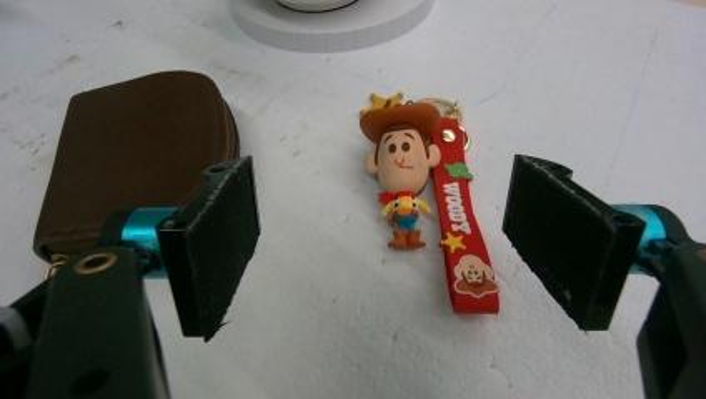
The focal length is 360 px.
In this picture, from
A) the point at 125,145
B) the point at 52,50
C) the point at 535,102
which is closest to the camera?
the point at 125,145

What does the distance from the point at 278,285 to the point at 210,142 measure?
0.076 m

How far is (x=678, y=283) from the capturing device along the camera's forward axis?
6.3cm

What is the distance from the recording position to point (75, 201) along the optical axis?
0.483ft

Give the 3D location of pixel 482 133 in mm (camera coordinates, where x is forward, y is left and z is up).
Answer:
(199, -71, 36)

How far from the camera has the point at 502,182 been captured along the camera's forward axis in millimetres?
179

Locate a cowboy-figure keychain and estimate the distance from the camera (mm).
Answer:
(403, 182), 164 mm

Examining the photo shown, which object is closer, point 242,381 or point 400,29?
point 242,381

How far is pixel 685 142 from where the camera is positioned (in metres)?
0.188

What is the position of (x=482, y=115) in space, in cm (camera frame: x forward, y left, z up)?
(20.8, -7.4, 4.8)

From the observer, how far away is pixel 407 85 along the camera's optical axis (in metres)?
0.227

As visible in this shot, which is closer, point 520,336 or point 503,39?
point 520,336

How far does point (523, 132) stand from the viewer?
7.79 inches

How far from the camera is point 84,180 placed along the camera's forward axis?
154mm

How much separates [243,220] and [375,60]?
18.3cm

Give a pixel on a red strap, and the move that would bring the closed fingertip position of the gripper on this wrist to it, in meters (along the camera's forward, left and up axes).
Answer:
(462, 231), offset (0.041, -0.038, -0.007)

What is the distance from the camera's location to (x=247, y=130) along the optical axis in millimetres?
211

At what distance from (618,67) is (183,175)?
26.3 cm
